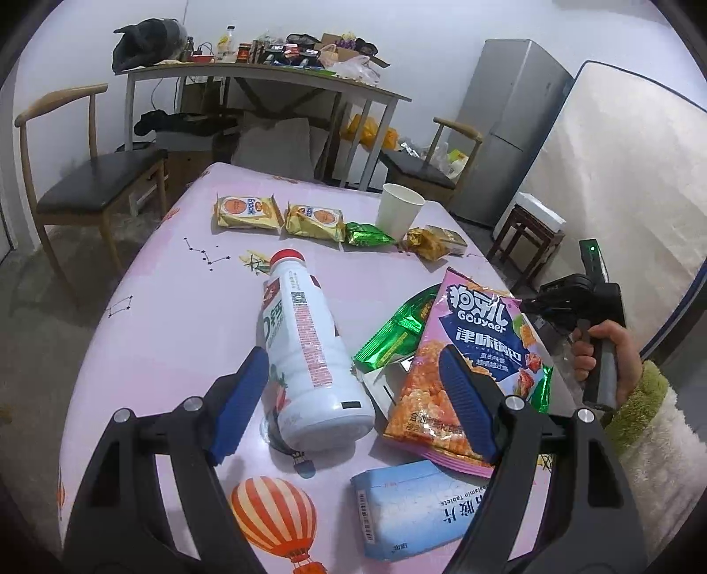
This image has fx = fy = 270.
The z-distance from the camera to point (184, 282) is 25 centimeters.
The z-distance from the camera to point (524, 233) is 132 centimeters.
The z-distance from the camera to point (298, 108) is 155 centimeters.
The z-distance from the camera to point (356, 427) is 15 centimeters.
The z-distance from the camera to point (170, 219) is 33 centimeters.
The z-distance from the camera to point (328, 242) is 39 centimeters.
